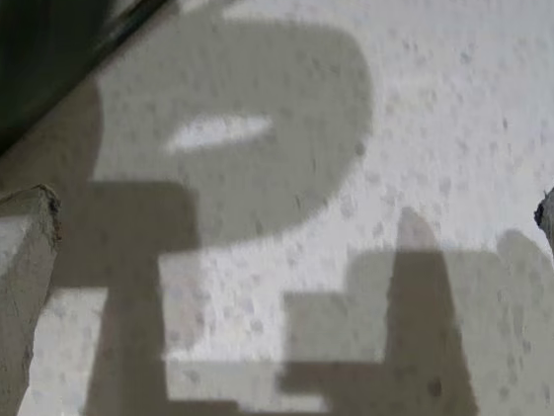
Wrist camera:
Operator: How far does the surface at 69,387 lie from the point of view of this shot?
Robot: 15 centimetres
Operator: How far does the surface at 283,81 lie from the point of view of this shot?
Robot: 20 centimetres
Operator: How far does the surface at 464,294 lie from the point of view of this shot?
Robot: 17 centimetres
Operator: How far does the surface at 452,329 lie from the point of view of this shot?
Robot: 17 centimetres
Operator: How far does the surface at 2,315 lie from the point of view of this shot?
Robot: 9 centimetres
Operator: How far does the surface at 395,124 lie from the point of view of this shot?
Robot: 20 centimetres
